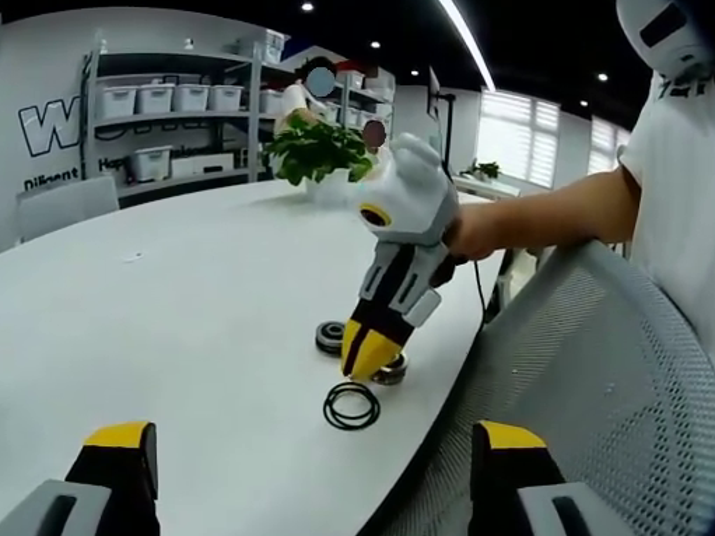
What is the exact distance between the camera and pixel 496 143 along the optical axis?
16.323ft

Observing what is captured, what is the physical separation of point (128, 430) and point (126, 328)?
298 mm

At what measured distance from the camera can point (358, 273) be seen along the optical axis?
1.629 feet

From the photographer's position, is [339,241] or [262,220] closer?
[339,241]

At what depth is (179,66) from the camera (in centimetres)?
181.4

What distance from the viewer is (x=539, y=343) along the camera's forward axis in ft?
0.808

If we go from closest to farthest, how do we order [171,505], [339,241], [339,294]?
1. [171,505]
2. [339,294]
3. [339,241]

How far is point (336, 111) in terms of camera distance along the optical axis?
11.103 ft

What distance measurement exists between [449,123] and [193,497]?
2463mm

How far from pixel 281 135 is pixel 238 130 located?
228.5 cm

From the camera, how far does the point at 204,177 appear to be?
2168mm

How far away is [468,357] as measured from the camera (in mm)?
356

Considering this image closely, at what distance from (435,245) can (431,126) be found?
19.447 feet

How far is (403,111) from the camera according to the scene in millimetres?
5445

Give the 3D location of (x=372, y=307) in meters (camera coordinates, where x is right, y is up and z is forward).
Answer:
(0.014, -0.034, 0.260)

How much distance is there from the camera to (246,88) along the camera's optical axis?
236.2 centimetres

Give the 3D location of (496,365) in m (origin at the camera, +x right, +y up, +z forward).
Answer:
(0.155, -0.103, 0.287)

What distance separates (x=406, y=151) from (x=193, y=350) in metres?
0.282

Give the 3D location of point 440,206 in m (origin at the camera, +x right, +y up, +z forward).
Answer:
(0.064, 0.048, 0.221)

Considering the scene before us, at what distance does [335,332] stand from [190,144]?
9.715ft

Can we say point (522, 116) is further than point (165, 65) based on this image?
Yes

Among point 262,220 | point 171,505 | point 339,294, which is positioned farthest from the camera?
point 262,220

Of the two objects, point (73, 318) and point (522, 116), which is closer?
point (73, 318)
